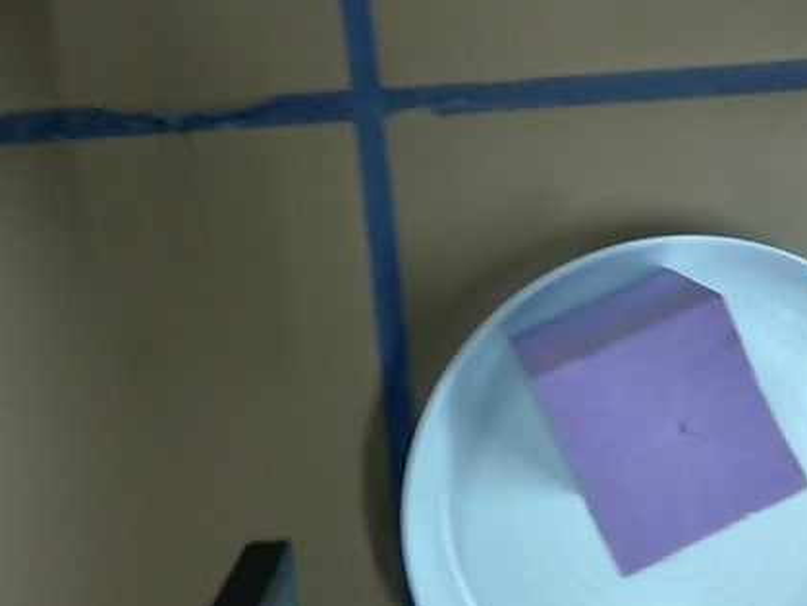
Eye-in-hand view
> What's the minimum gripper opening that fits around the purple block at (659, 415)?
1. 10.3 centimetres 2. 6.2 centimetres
2
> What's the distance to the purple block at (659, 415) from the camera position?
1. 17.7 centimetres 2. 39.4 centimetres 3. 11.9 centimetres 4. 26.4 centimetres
4
